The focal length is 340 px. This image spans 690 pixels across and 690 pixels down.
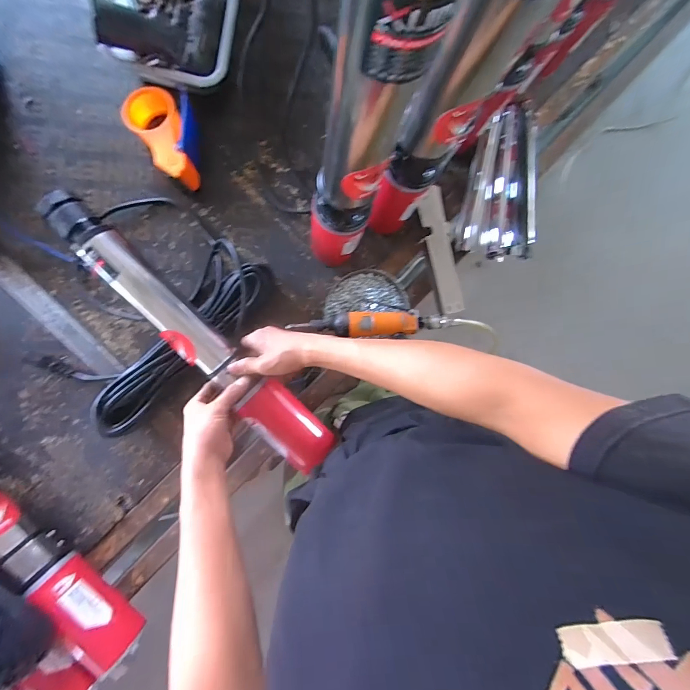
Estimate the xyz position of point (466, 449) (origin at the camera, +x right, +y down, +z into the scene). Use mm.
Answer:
(120, 103, 335)

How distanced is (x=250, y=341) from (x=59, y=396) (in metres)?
0.34

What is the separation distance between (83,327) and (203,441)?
31.3 centimetres

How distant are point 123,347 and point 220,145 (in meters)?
0.39

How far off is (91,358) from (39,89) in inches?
17.71

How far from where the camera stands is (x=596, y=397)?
10.63 inches

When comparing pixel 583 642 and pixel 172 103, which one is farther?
pixel 172 103

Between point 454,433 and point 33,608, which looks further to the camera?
point 33,608

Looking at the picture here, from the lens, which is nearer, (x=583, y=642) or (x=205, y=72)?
(x=583, y=642)

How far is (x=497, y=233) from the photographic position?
611mm

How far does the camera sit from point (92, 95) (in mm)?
563

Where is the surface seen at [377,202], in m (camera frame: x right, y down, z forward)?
(0.047, -0.205, 0.486)

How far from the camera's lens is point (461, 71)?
0.953 ft

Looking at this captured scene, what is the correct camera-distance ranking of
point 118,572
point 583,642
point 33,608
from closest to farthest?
point 583,642, point 33,608, point 118,572

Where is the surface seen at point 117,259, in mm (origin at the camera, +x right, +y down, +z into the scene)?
(-309, -117, 460)

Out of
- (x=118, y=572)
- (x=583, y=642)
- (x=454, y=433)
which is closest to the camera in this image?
(x=583, y=642)

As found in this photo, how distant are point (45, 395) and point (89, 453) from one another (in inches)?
4.49

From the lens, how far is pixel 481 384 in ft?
1.08

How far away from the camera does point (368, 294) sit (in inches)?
22.98

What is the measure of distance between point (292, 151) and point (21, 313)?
0.52 metres

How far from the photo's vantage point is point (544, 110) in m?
0.67

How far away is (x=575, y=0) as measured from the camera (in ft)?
1.22

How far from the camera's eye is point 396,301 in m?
0.59
